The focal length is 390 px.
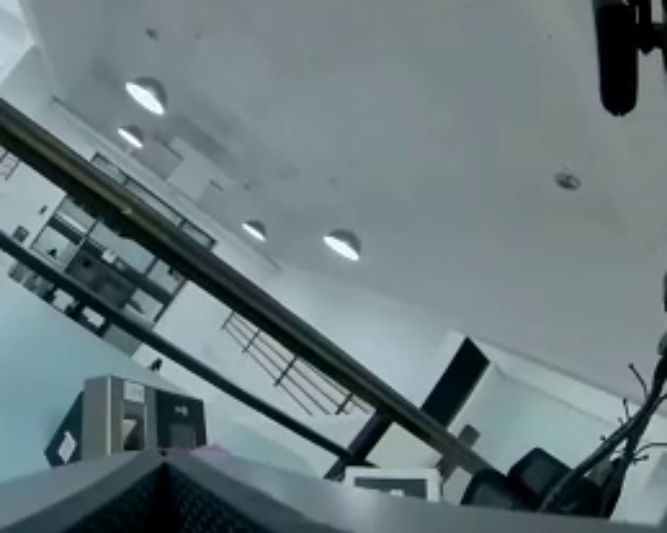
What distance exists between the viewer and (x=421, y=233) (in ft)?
16.799

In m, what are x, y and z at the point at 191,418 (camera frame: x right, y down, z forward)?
(-0.136, 0.161, 0.371)

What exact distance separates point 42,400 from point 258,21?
3.924 metres

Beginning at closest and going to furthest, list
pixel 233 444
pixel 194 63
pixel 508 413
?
pixel 233 444
pixel 194 63
pixel 508 413

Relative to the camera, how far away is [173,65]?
424.7 centimetres

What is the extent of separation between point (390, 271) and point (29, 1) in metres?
5.573

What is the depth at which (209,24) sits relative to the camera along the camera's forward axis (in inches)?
137.58

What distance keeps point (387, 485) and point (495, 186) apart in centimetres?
415.4

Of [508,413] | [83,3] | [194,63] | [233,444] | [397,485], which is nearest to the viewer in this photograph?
[397,485]

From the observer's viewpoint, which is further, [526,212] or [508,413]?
[508,413]

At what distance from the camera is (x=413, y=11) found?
2799 millimetres

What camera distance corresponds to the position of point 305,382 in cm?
561.3

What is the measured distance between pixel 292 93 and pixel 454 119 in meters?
1.701

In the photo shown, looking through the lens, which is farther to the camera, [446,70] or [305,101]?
[305,101]

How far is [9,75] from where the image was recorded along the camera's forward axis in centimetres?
327.8

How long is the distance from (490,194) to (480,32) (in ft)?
5.675

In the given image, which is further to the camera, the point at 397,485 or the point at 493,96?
the point at 493,96

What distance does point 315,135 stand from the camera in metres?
4.546

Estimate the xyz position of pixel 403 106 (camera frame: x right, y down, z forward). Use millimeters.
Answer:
(712, -1471, 3696)

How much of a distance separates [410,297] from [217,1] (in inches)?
171.46

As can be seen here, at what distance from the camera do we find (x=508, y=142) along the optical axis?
3.508 metres

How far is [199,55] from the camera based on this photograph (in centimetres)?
398.7

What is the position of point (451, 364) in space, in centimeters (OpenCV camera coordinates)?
(160.2, 127.3, 542.4)
